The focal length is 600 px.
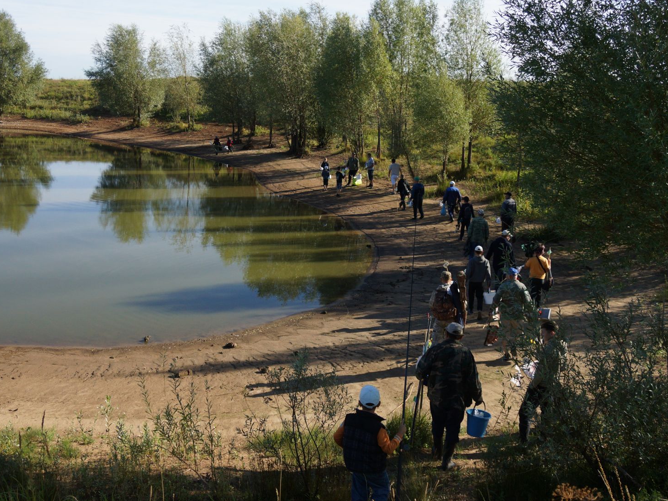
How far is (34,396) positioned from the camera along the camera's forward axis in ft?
33.2

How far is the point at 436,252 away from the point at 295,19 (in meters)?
28.1

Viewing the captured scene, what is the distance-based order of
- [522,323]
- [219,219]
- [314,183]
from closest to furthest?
1. [522,323]
2. [219,219]
3. [314,183]

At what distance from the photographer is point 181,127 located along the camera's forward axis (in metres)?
59.1

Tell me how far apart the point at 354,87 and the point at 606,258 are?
29.7 metres

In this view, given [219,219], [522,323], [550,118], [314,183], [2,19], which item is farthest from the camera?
[2,19]

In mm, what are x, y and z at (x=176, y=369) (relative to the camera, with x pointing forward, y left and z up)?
(11037, 2853, -2152)

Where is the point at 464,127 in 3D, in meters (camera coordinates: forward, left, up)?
(27.46, -6.04, 5.66)

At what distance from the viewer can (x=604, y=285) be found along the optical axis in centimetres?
601

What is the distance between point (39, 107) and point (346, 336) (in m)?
70.7

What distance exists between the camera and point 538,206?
23.2 ft

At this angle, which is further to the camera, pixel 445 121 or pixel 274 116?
pixel 274 116

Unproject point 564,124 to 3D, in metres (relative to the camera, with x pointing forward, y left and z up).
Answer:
(6.60, -2.56, 1.41)

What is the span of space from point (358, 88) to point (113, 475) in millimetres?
30732

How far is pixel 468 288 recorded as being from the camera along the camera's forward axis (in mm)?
12438

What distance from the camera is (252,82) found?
1790 inches

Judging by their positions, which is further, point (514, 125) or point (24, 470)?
point (514, 125)

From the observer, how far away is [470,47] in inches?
1189

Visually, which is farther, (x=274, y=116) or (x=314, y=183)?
(x=274, y=116)

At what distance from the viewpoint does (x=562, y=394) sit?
5363mm

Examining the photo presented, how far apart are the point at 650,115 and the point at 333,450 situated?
191 inches

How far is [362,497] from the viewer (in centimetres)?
541

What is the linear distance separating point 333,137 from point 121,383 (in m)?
34.6
